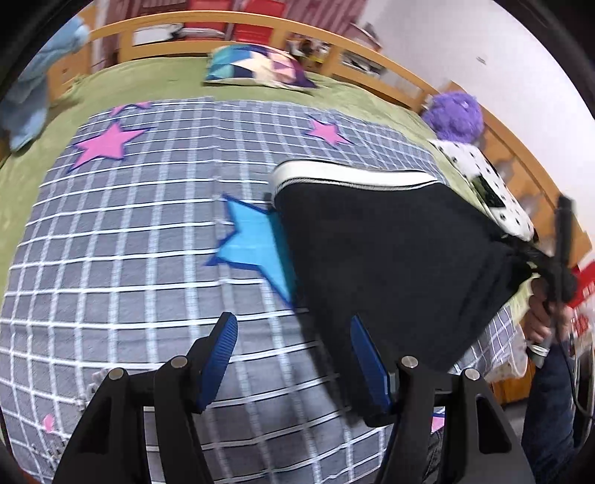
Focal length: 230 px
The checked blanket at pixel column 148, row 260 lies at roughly 211 millimetres from the camera.
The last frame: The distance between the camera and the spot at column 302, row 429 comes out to 170 millimetres.
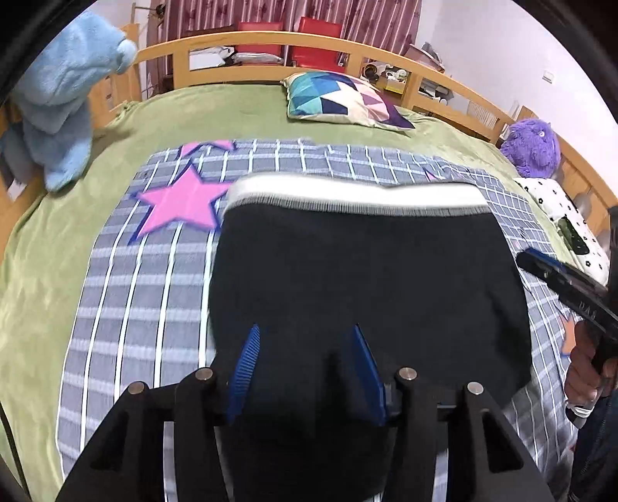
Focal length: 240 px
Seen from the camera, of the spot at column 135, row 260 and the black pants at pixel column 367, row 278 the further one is the spot at column 135, row 260.
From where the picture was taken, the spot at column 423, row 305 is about 179 millimetres away.
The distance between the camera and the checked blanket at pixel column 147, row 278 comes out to 213 millimetres.
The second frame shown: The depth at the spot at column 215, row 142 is 383 millimetres.
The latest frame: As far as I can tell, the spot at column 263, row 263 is 188 millimetres from the camera.
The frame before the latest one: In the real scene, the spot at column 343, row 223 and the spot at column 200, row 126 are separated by 335 millimetres, point to point.
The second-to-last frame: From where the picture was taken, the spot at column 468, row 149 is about 850 millimetres away.
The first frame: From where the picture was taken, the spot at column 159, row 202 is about 252 millimetres away.
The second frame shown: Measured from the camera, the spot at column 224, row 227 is 209 millimetres away.
